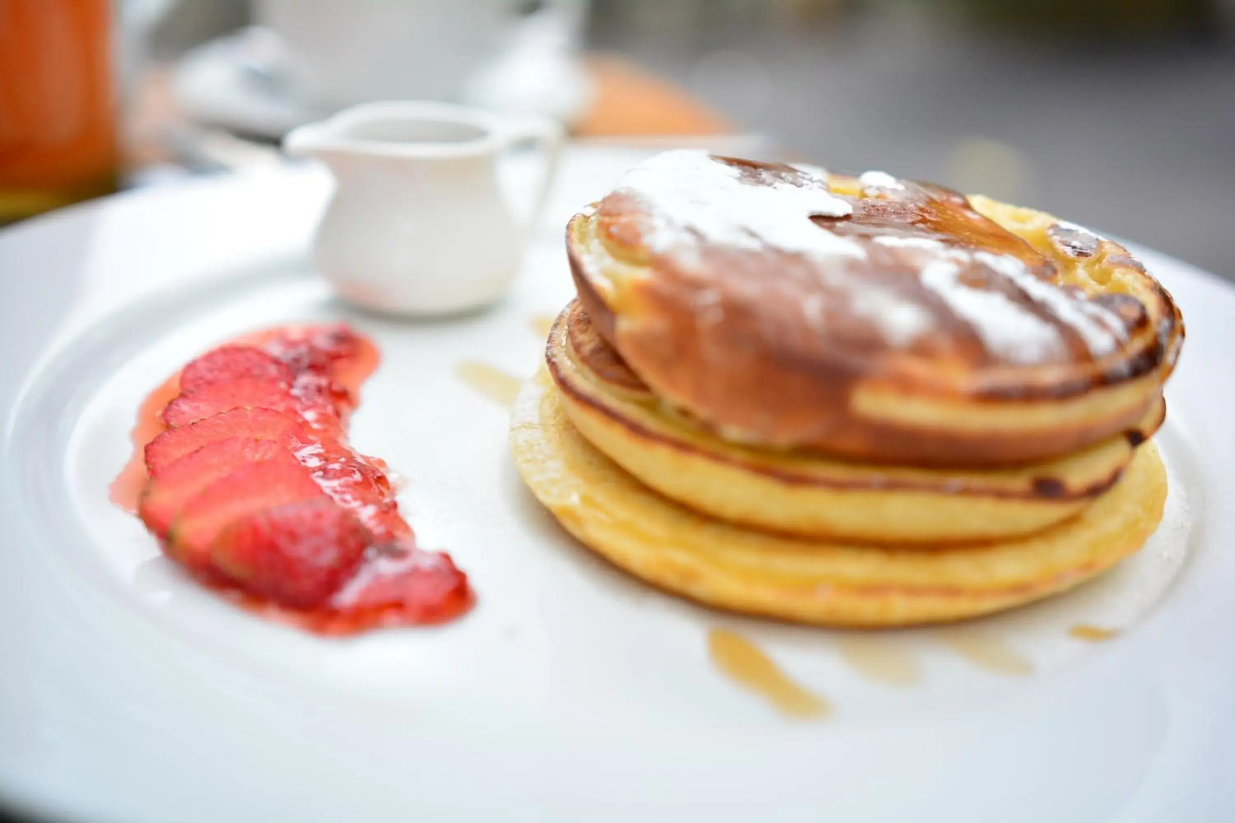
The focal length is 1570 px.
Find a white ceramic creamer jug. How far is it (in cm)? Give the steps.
Position in the image: (421, 203)
Opposite edges: (322, 220), (547, 188)
Apparent span = sqrt((547 - 322)^2 + (220 - 188)^2) = 227 px
Real span ≈ 5.5 cm
Distance = focal length * real span / apparent span = 1570 * 5.5 / 227 = 38.0 cm
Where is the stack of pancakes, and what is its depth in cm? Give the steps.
Position in the image: (849, 394)
Opposite edges: (547, 364), (1160, 423)
Apparent span = sqrt((1160 - 547)^2 + (423 - 364)^2) = 616 px
Real span ≈ 10.6 cm
Distance = focal length * real span / apparent span = 1570 * 10.6 / 616 = 27.0 cm
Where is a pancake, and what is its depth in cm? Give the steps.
Position in the image: (813, 565)
Opposite edges: (536, 496), (1134, 550)
Apparent span = sqrt((1134 - 536)^2 + (550 - 496)^2) = 600 px
Real span ≈ 10.4 cm
Distance = focal length * real span / apparent span = 1570 * 10.4 / 600 = 27.2 cm
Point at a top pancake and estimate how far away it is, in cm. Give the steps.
Position in the image: (870, 315)
Opposite edges: (573, 261), (1171, 364)
Apparent span = sqrt((1171 - 573)^2 + (364 - 261)^2) = 607 px
Real span ≈ 10.4 cm
Distance = focal length * real span / apparent span = 1570 * 10.4 / 607 = 26.9 cm
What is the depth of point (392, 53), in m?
0.512
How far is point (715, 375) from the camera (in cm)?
26.2
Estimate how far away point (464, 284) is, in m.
0.382
